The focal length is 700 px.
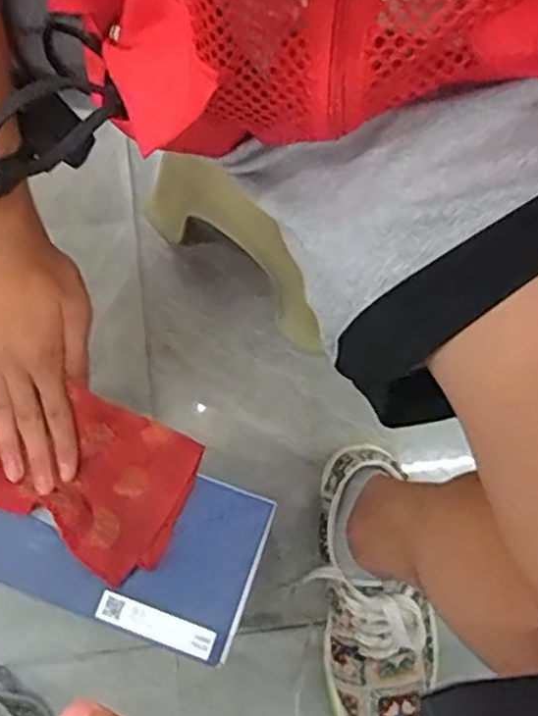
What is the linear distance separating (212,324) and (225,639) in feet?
1.196

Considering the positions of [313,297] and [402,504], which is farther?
[402,504]

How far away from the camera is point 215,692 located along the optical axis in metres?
0.699

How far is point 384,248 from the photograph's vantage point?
38.5 centimetres

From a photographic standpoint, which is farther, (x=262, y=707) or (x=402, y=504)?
(x=262, y=707)

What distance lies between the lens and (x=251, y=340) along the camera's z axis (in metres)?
0.781

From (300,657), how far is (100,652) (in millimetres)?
201

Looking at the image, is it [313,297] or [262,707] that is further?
[262,707]

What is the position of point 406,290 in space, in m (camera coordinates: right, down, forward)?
(0.074, -0.036, 0.379)

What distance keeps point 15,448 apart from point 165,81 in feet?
0.995

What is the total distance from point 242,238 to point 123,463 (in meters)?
0.251

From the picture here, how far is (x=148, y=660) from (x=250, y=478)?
0.207 meters

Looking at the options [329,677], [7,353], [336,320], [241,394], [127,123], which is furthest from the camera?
[241,394]

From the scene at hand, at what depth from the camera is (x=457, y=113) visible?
377mm

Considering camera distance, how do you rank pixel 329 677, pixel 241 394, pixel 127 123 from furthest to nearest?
pixel 241 394, pixel 329 677, pixel 127 123

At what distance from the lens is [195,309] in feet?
2.589

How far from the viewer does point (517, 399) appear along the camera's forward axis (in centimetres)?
31.5

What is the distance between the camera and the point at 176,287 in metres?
0.793

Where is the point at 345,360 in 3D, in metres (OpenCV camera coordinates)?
(0.049, 0.002, 0.461)

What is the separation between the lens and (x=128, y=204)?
82.0 cm

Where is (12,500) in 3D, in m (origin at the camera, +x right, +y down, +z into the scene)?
(-0.196, 0.109, 0.526)

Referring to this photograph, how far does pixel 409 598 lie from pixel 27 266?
1.480 ft

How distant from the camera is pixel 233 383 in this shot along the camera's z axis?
766 millimetres
